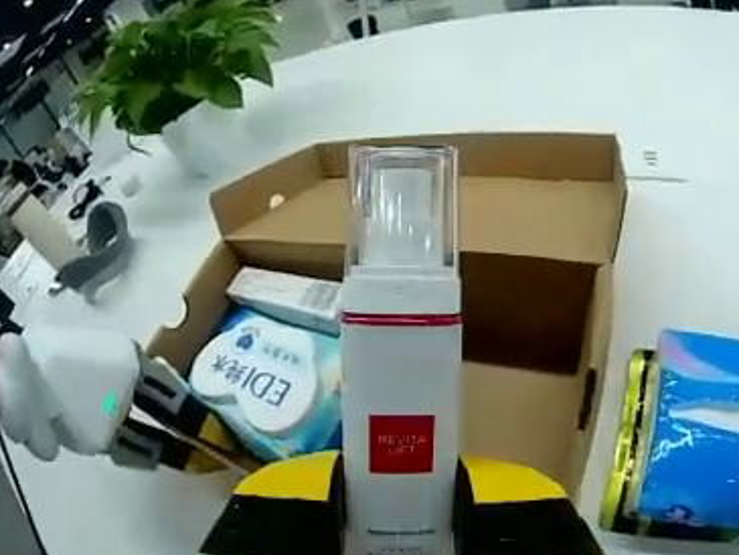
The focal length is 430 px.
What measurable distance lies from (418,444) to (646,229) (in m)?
0.308

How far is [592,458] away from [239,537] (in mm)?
218

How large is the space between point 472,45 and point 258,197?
22.03 inches

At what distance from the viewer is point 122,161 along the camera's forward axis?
1.167m

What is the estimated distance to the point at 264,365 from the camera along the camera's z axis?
0.274 m

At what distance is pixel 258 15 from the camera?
604mm

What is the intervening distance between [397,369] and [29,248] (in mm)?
1510

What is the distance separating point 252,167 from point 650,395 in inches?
24.78

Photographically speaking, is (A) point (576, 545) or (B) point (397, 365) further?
(B) point (397, 365)

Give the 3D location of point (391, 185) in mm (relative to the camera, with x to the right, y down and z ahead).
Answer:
(5, -21, 97)

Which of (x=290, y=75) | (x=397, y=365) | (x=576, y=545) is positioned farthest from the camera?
(x=290, y=75)

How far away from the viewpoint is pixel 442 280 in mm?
92

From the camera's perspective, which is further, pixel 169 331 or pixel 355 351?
pixel 169 331

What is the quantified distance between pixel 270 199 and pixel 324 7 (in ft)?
17.222

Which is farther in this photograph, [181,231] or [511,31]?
[511,31]

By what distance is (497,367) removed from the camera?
27.7cm

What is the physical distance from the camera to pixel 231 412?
0.265 metres

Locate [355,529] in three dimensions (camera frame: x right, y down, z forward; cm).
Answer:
(-0.4, 6.4, 9.5)

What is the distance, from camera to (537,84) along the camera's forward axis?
51.4 centimetres

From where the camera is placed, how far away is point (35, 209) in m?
0.546

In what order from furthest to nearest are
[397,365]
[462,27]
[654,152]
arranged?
[462,27], [654,152], [397,365]

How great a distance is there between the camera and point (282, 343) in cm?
28.2

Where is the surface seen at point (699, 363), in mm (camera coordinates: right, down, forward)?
(162, 44, 162)
